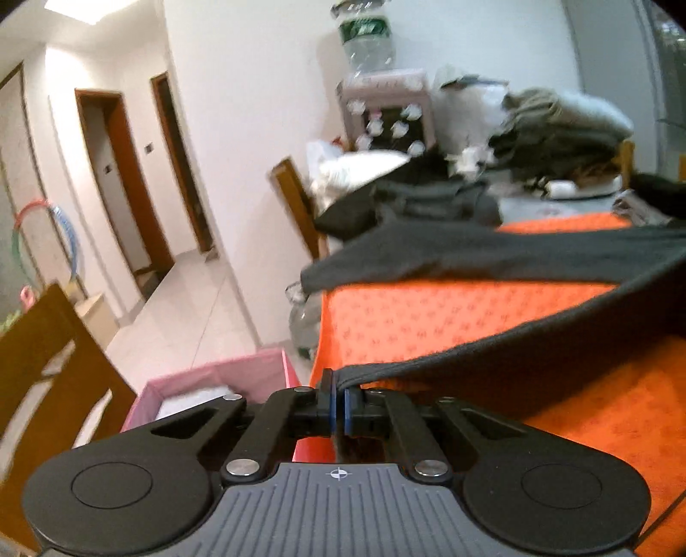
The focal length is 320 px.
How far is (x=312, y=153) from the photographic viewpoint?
89.0cm

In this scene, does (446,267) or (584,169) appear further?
(584,169)

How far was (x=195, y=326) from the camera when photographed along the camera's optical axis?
196.9 centimetres

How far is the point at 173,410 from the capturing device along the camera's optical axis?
0.464 metres

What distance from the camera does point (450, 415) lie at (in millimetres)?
84

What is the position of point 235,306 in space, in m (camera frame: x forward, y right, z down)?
(2.069, -0.682, 0.054)

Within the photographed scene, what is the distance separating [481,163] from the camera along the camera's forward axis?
827 millimetres

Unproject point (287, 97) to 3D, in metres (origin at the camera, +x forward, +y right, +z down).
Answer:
(0.990, -0.183, -0.727)

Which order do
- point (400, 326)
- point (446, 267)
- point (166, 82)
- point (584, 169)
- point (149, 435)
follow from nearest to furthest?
point (149, 435) → point (400, 326) → point (446, 267) → point (584, 169) → point (166, 82)

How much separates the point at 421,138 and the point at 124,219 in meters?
3.338

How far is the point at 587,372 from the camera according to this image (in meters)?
0.196

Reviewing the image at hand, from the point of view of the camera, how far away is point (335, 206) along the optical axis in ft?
1.835

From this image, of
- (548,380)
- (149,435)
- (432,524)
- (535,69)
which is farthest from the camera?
(535,69)

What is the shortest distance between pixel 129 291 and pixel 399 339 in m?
2.708

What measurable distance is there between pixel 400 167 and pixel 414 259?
0.301 meters

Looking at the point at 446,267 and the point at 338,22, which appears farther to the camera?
the point at 338,22

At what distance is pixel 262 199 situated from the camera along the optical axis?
1.172m

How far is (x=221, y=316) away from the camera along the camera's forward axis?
2004 millimetres

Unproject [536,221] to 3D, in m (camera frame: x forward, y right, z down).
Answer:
(0.479, 0.350, -0.137)

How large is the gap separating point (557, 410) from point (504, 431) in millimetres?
164

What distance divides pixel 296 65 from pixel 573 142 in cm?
94.0

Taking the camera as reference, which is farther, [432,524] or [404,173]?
[404,173]

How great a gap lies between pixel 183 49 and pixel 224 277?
1936mm
